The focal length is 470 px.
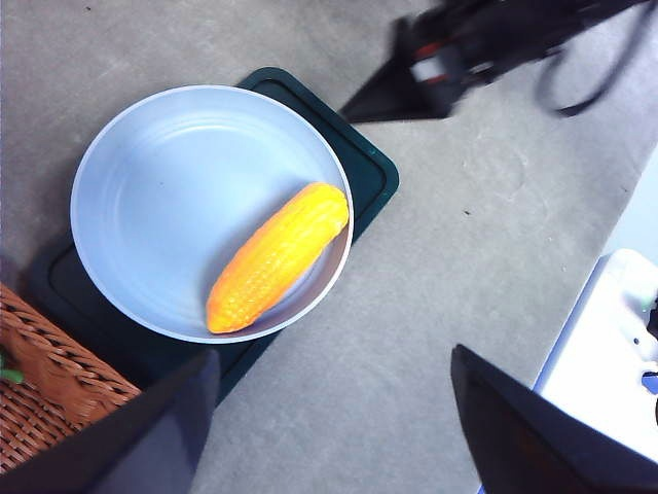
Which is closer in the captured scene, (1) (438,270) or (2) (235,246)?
(2) (235,246)

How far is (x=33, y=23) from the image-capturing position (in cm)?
39.6

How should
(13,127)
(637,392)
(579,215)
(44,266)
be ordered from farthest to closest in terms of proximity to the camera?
(579,215), (637,392), (13,127), (44,266)

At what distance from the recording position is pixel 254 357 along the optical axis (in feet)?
1.143

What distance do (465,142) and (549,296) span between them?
0.167m

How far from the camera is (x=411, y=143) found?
44.7 cm

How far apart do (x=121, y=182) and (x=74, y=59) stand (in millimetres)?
127

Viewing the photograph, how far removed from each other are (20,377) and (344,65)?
367mm

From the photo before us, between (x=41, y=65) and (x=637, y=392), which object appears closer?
(x=41, y=65)

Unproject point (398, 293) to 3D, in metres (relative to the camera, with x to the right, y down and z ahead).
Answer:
(0.052, 0.039, 0.396)

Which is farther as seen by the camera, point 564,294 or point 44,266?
point 564,294

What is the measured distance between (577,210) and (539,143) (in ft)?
0.256

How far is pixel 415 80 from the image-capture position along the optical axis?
0.308m

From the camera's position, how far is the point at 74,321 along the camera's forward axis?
328 millimetres

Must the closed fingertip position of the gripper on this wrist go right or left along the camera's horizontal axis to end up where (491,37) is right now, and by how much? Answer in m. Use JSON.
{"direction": "right", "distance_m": 0.093}

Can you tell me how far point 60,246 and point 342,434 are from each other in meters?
0.250

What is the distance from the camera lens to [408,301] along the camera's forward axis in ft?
1.301

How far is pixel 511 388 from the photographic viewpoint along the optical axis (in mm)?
96

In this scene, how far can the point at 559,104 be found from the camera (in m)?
0.504

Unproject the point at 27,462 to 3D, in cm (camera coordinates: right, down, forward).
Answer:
(-4.9, 3.4, 7.3)

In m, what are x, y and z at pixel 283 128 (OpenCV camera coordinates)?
(-0.046, -0.101, 0.397)

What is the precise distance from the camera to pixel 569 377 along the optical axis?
16.03 inches

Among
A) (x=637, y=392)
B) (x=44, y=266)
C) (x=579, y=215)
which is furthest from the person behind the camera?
(x=579, y=215)

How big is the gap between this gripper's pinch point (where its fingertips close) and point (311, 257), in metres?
0.226

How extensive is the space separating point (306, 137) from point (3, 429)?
0.972ft

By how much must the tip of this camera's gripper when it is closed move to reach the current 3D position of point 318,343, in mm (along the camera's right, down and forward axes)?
(-16, 46, 244)

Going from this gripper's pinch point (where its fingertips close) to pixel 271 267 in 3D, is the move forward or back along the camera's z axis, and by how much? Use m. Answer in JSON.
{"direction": "forward", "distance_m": 0.208}
